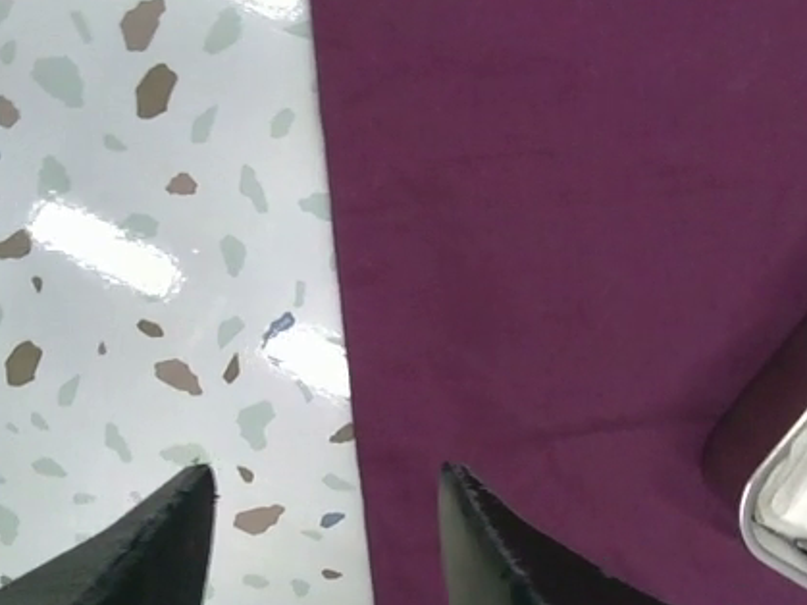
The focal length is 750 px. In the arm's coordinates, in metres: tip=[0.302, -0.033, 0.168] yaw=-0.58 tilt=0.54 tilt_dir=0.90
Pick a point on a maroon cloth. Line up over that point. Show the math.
Maroon cloth: pixel (628, 112)
Going straight down, the gripper lands at: (320, 295)
Offset right in the picture ≈ 0.116 m
Offset up in the picture ≈ 0.070 m
Picture right, in the arm's axes = (cos(yaw), sin(yaw)) = (cos(-0.58), sin(-0.58)) = (0.836, -0.548)
Picture up, in the arm's axes = (-sin(yaw), cos(yaw)) = (0.548, 0.836)
Move = offset right · picture right + offset up · picture up = 0.116 · (0.836, -0.548) + 0.070 · (0.548, 0.836) = (0.135, -0.005) m
Target = tip + move = (0.302, -0.033) + (0.135, -0.005) = (0.437, -0.038) m
Distance to move = √(0.135² + (-0.005)²) = 0.135 m
Lined up before moving (within 0.02 m)? 0.135 ≥ 0.02, so no
